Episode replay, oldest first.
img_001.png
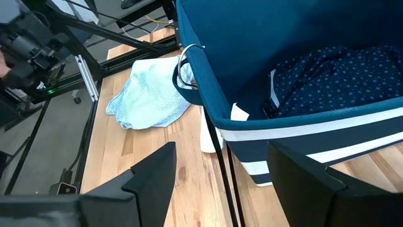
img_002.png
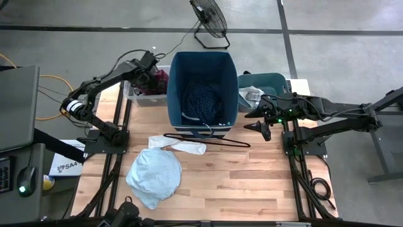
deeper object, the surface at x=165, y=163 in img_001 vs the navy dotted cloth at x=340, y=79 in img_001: navy dotted cloth at x=340, y=79 in img_001
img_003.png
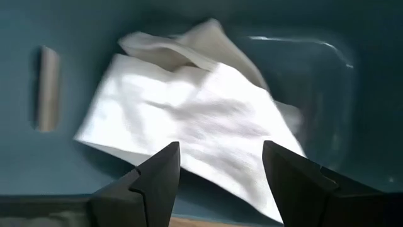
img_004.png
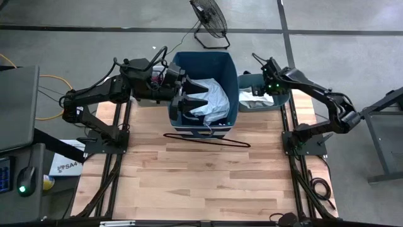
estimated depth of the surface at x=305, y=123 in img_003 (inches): 8.1
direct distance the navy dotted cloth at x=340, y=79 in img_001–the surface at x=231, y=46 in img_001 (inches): 7.9
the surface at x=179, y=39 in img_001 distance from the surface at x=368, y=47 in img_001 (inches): 21.2
